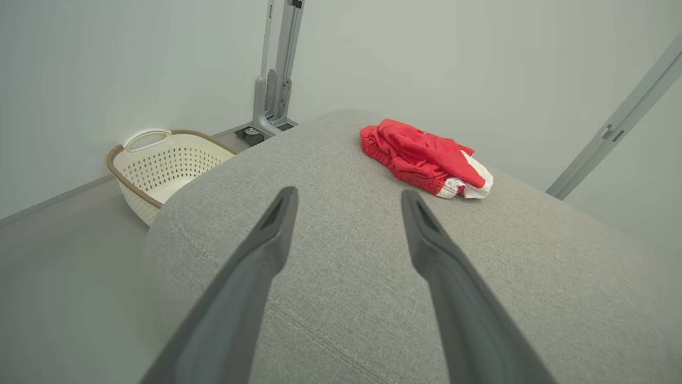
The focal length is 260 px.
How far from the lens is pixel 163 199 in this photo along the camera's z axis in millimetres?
666

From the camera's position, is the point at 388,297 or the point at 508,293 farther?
the point at 508,293

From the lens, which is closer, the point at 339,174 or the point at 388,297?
the point at 388,297

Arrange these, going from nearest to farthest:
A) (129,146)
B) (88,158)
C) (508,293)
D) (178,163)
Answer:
(508,293) < (88,158) < (129,146) < (178,163)

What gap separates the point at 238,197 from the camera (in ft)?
0.95

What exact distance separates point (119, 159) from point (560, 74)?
42.30 inches

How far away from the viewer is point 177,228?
26.7 centimetres

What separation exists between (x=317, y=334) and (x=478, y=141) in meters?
0.77

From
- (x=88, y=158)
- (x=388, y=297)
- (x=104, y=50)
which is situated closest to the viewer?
(x=388, y=297)

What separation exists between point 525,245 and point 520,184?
0.20 meters

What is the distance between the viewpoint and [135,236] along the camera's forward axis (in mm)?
554

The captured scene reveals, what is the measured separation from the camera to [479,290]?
0.206ft

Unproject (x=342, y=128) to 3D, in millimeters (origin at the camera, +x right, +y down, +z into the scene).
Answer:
(7, -101, 478)

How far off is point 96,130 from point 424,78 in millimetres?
822

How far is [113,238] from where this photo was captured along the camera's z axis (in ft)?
1.76

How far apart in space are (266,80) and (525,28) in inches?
30.78

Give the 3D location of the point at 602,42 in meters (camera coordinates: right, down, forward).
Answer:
(0.625, -0.334, 0.580)

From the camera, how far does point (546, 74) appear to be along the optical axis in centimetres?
65.2

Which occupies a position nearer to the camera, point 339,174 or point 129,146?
point 339,174

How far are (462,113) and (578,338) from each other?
65.7cm

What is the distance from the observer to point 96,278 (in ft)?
1.54

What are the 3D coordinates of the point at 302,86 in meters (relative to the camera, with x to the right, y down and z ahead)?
(-0.136, -0.358, 0.959)

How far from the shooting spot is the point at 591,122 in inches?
25.70
